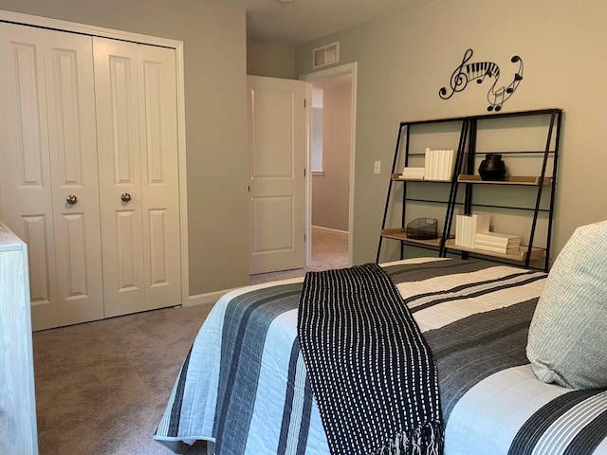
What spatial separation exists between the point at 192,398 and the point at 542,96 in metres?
2.68

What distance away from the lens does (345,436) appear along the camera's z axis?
1.05 meters

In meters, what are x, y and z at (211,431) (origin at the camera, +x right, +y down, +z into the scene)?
(-0.33, 0.74, 1.62)

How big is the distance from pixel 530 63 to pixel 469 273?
1721 millimetres

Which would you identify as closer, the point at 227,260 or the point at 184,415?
the point at 184,415

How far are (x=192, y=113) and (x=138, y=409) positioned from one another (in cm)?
224

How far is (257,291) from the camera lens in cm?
165

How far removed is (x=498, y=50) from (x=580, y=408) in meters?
2.76

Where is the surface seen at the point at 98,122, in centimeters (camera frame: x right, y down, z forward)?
(-144, -73, 313)

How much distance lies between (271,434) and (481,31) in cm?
298

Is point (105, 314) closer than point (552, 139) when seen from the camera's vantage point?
No

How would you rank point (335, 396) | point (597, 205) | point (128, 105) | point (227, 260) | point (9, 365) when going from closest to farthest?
point (335, 396) < point (9, 365) < point (597, 205) < point (128, 105) < point (227, 260)

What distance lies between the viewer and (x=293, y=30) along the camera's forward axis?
4.17 metres

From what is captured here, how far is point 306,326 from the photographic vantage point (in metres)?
1.30

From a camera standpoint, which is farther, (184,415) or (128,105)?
(128,105)

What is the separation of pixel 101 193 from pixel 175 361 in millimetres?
1371

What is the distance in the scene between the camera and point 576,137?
2.68 m

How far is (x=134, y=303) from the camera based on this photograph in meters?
3.43

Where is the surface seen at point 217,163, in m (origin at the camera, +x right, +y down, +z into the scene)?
(-0.71, -0.53, 3.68)

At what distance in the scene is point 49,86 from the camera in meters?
2.94

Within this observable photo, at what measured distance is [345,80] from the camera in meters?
6.64

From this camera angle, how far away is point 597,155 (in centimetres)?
258

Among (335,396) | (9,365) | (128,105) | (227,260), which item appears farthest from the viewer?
(227,260)
